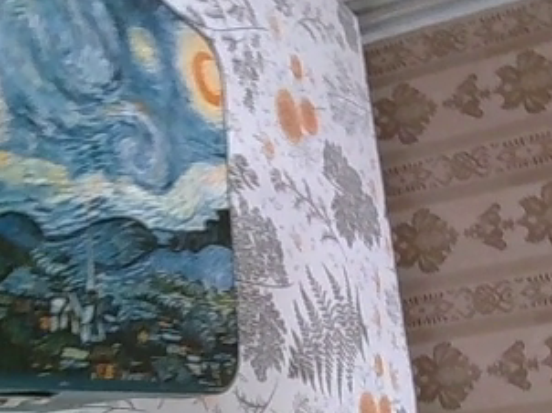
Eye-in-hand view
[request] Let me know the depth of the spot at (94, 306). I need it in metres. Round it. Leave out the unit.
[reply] 0.18
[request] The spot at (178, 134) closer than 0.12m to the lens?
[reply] no
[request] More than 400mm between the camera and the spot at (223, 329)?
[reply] no
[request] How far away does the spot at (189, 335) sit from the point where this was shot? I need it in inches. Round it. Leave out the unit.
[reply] 9
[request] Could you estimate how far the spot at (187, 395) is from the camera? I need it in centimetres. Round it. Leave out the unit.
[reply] 22
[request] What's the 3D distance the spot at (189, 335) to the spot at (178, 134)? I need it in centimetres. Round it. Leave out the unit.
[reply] 6
